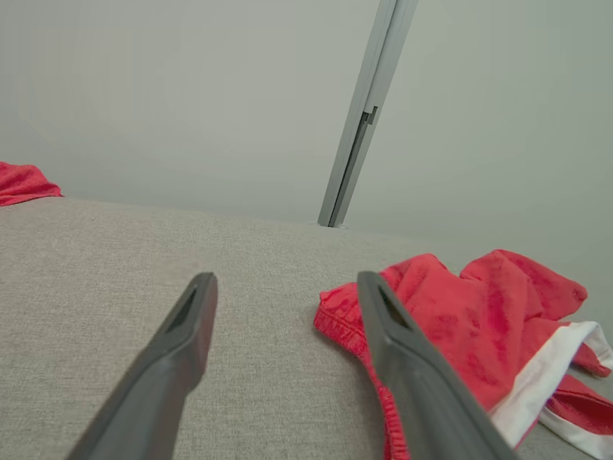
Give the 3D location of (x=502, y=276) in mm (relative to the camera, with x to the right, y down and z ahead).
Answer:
(142, 34, 261)

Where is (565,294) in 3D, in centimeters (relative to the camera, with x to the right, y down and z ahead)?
(23.7, 5.9, 32.9)

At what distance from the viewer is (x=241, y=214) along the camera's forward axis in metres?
0.724

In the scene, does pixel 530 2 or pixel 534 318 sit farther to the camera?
pixel 530 2

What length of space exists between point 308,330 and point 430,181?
615 mm

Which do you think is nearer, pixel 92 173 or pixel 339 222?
pixel 92 173

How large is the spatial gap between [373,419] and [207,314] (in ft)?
0.561

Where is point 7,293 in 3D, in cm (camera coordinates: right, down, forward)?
(-20.8, 4.4, 23.4)

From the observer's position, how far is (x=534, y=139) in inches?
30.94

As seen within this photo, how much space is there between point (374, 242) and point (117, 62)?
479 mm

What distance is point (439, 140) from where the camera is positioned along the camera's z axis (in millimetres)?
749

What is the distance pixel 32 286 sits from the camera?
245 mm

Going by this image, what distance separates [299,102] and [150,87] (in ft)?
0.828

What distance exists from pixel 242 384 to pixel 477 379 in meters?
0.136

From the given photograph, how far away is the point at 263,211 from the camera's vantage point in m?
0.733

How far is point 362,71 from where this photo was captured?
0.649 metres

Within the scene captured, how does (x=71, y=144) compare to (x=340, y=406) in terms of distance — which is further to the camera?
(x=71, y=144)

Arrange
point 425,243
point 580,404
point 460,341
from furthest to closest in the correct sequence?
point 425,243 → point 580,404 → point 460,341

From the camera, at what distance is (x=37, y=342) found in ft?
0.674

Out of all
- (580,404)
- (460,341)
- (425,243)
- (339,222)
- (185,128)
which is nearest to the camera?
(460,341)

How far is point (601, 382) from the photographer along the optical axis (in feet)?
1.011

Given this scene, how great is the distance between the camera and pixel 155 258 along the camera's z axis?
311 millimetres

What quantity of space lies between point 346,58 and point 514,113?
1.268ft
